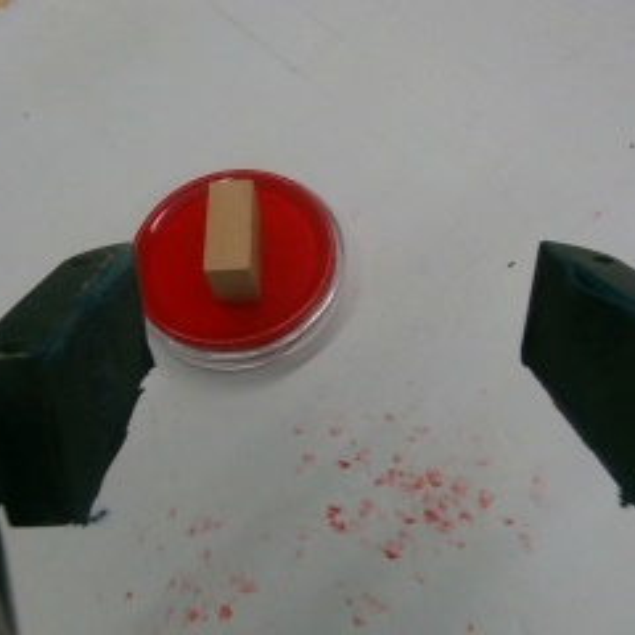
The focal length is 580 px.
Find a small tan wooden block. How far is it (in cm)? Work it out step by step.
Pixel: (231, 257)
Endpoints: (232, 181), (232, 300)
Apparent span = 300 - 181 = 119 px
Physical span ≈ 4.0 cm
Distance = focal length * physical span / apparent span = 580 * 4.0 / 119 = 19.5 cm
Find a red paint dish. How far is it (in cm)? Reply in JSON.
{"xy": [223, 337], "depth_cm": 19.4}
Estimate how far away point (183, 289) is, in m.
0.205
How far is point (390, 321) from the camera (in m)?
0.208
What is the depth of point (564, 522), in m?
0.174
